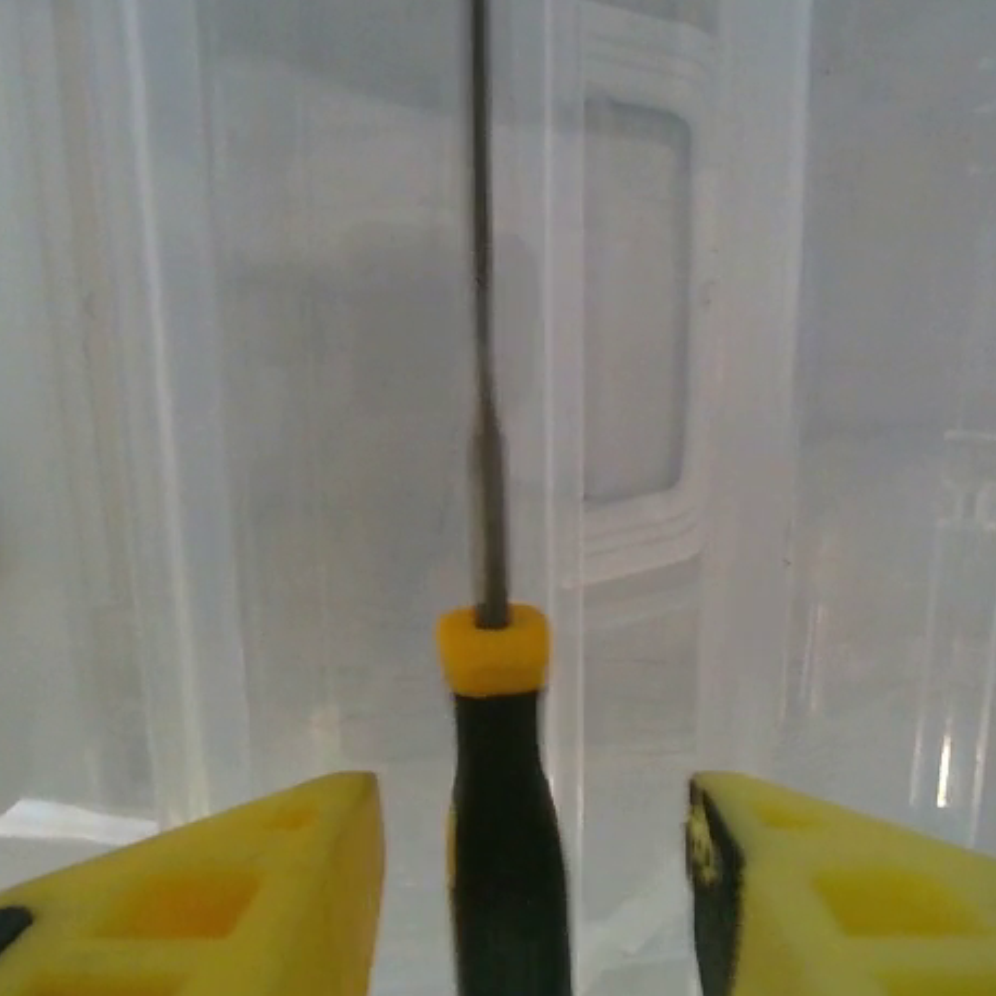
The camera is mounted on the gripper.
<question>How far is the yellow-and-black screwdriver @ [506, 862] from where the fingertips are in cm? Reply in plain English.</question>
<answer>The distance from the fingertips to the yellow-and-black screwdriver @ [506, 862] is 0.6 cm.</answer>
